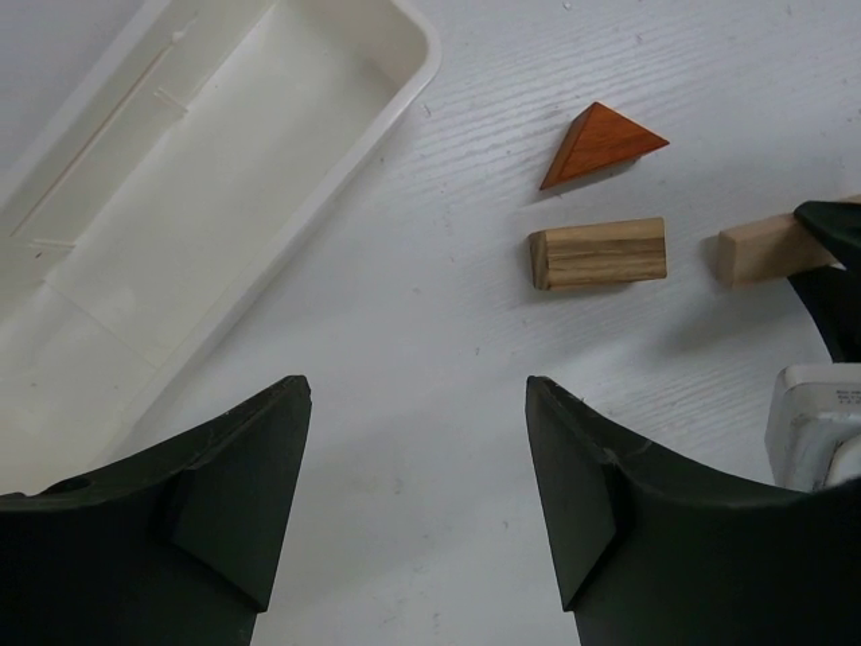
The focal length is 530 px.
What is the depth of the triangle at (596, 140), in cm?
24.7
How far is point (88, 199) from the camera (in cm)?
24.1
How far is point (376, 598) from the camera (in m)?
0.295
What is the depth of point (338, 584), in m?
0.292
